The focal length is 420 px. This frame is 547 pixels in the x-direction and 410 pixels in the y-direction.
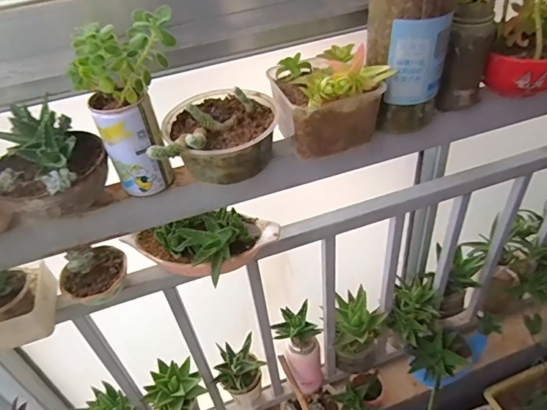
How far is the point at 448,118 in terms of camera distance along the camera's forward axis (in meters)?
0.601

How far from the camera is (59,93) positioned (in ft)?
1.567

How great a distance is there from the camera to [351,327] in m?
0.886

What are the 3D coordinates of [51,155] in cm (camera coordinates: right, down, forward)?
(-23.0, -5.1, 43.2)

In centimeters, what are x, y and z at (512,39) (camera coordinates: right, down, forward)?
(34.3, -23.8, 59.9)

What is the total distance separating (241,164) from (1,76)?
0.899 ft

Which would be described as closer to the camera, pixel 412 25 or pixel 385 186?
pixel 412 25

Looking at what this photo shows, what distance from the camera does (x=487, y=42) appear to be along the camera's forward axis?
1.749 ft

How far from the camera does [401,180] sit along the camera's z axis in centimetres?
101.4

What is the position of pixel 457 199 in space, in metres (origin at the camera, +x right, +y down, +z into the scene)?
(0.335, -0.010, 0.756)

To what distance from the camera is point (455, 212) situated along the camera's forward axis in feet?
2.579

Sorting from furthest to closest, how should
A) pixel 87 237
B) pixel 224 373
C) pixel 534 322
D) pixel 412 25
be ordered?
pixel 534 322
pixel 224 373
pixel 87 237
pixel 412 25

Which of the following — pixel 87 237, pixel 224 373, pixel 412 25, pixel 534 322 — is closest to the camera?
pixel 412 25

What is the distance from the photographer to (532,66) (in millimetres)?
539

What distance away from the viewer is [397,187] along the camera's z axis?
102.6 centimetres

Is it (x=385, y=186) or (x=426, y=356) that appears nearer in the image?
(x=426, y=356)

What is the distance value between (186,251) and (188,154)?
16.7cm

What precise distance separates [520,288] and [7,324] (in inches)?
38.61

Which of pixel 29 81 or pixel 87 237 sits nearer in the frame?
pixel 29 81

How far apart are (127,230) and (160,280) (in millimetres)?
119

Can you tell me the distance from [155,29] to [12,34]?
21.9cm

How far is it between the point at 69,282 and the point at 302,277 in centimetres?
50.1

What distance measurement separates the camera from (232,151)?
465mm
